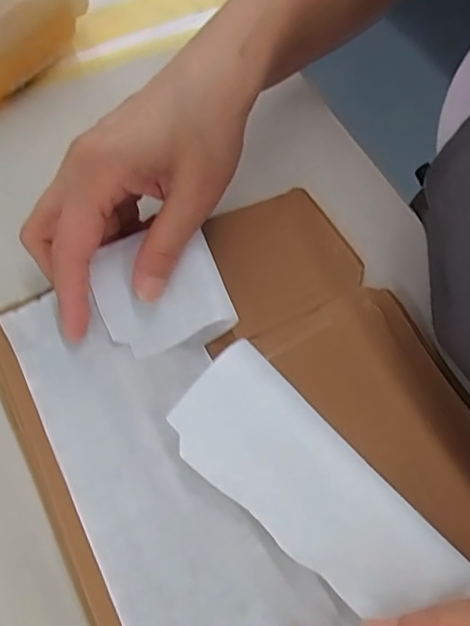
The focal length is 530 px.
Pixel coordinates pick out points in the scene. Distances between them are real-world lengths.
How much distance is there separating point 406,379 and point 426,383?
0.010 metres

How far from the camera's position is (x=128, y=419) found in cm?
24.9

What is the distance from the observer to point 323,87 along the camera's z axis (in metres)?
0.382

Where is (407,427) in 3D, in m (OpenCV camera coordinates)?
(0.085, 0.057, 0.263)

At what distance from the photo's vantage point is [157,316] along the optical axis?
0.875 feet

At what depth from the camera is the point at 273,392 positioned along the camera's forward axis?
229mm

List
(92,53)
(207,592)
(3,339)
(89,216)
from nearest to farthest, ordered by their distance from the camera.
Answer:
1. (207,592)
2. (89,216)
3. (3,339)
4. (92,53)

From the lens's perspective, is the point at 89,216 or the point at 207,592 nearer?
the point at 207,592

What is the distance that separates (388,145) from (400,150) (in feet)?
0.037

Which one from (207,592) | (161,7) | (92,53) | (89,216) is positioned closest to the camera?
(207,592)

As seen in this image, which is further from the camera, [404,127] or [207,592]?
[404,127]

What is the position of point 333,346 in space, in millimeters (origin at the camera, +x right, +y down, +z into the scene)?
(50, 18, 272)

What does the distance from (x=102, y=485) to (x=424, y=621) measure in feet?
0.455

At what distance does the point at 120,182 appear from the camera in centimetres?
23.3

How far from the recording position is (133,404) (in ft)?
0.831

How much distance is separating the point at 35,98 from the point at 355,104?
0.225m

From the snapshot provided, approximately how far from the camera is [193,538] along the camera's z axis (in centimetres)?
22.4

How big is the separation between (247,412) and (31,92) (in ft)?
0.885

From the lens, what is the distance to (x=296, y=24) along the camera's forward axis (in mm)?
277

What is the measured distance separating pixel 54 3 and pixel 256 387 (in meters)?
0.285

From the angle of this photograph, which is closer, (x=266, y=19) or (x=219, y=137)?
(x=219, y=137)

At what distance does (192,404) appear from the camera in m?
0.226

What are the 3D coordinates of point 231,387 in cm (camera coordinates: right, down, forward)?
(-0.2, 3.3, 22.9)
